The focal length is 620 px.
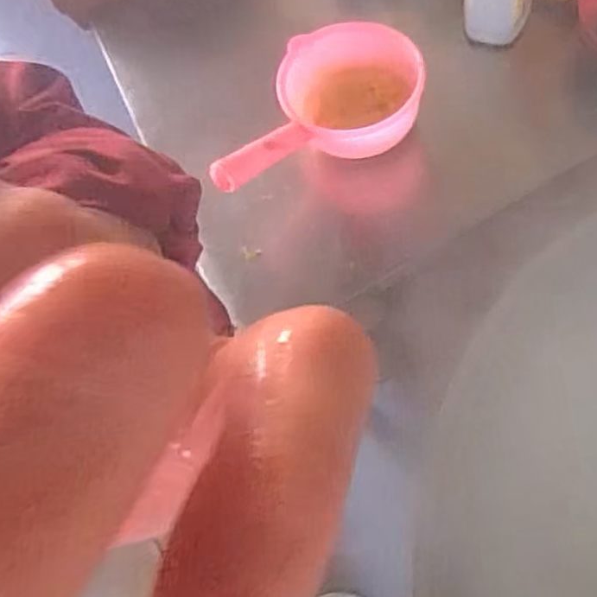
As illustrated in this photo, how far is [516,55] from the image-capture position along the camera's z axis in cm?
75.9

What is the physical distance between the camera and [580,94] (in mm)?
731

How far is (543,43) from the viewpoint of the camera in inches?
29.23

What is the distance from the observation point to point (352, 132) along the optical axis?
664mm

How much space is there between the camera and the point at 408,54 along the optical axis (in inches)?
27.95

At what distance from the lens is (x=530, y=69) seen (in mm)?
755

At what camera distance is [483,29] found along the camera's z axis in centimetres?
74.9
